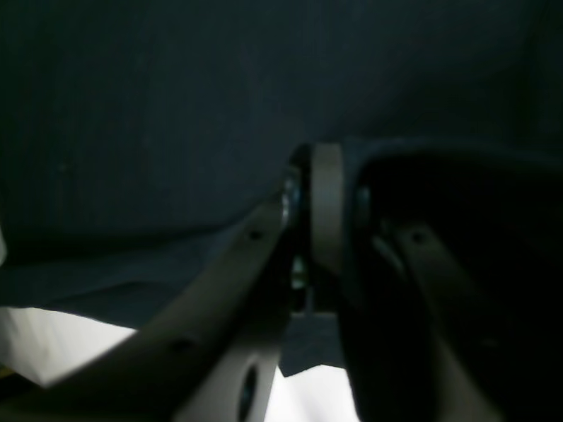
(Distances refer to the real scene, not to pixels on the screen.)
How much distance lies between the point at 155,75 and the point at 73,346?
352mm

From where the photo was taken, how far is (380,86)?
0.17 m

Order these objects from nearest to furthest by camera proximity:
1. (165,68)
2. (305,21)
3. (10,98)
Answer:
(305,21) < (165,68) < (10,98)

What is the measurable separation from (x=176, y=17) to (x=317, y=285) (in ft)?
0.72

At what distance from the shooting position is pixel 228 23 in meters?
0.22

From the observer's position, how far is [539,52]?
0.13 meters

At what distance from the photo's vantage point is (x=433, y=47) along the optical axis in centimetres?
15.0

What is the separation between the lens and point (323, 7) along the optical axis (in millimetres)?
181

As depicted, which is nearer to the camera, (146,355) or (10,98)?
(146,355)

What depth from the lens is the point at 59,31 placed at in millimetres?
366

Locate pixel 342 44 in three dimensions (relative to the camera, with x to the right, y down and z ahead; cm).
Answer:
(2.9, -7.8, 17.7)

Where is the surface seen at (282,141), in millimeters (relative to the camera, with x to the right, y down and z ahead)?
(2, -38, 213)

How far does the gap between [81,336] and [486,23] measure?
18.82 inches

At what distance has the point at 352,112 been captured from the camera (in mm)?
179

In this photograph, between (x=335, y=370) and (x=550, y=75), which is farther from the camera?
(x=335, y=370)

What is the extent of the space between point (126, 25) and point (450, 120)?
9.55 inches

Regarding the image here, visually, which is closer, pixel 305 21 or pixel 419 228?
pixel 419 228

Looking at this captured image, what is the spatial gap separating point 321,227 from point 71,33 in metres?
0.35

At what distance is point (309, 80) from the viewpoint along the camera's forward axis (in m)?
0.19

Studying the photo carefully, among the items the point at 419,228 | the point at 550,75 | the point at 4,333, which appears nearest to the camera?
the point at 419,228

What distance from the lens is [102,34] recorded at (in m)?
0.31

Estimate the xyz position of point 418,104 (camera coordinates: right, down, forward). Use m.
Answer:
(0.058, -0.045, 0.158)

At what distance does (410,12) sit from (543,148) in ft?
0.25
